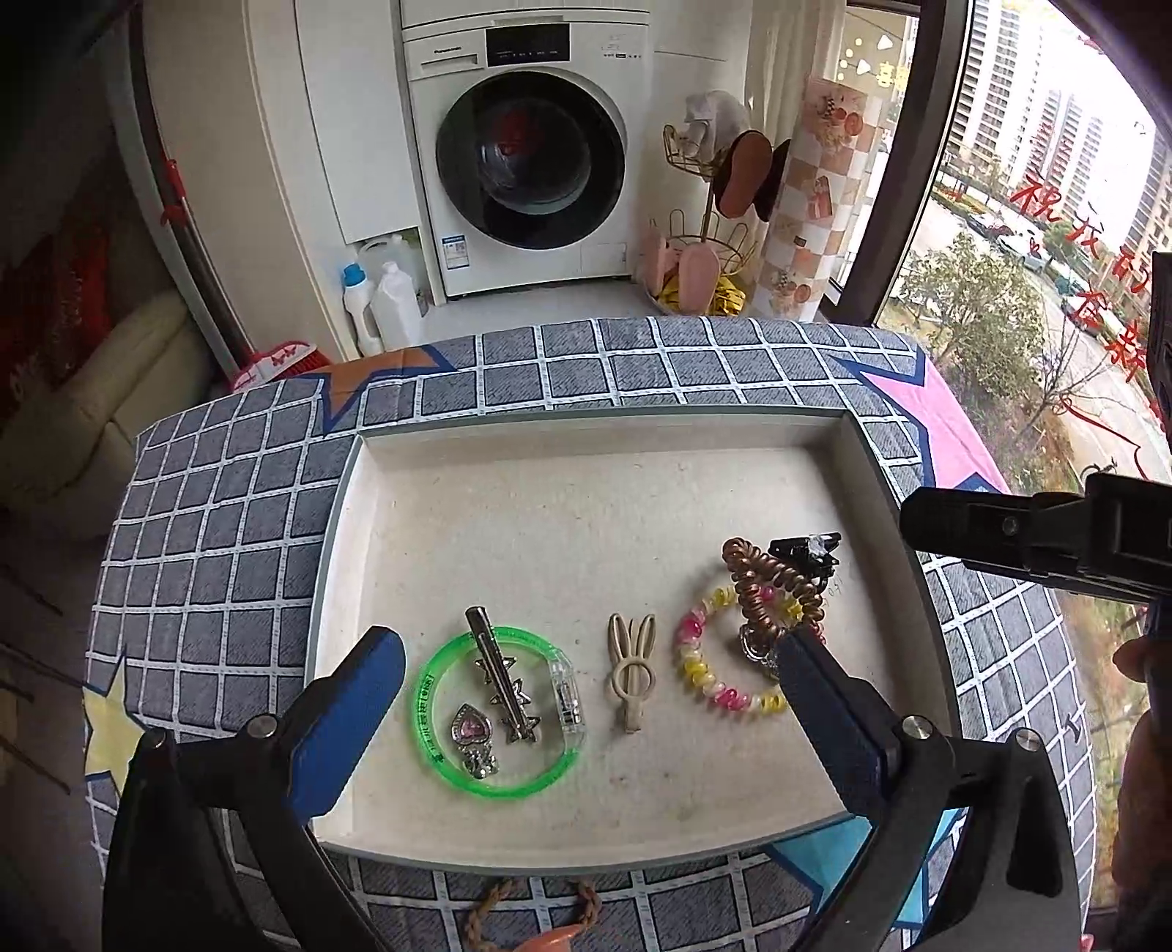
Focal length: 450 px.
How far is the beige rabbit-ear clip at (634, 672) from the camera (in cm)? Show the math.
True span ≈ 2.0 cm
Endpoints: (610, 672), (655, 672)
Span in the image = 655 − 610 = 45 px
Depth = focal length × true span ÷ span in the image = 450 × 2.0 ÷ 45 = 20.0 cm
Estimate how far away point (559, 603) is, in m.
0.208
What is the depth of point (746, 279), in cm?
116.1
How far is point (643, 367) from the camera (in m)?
0.299
